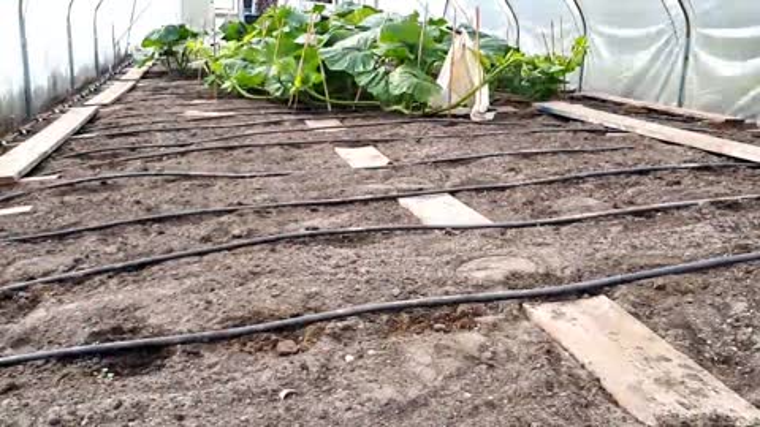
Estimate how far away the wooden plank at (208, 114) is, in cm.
410.4
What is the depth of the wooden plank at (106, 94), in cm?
511.3
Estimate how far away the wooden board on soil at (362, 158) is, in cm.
282.4
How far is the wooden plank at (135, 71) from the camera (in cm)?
694.1
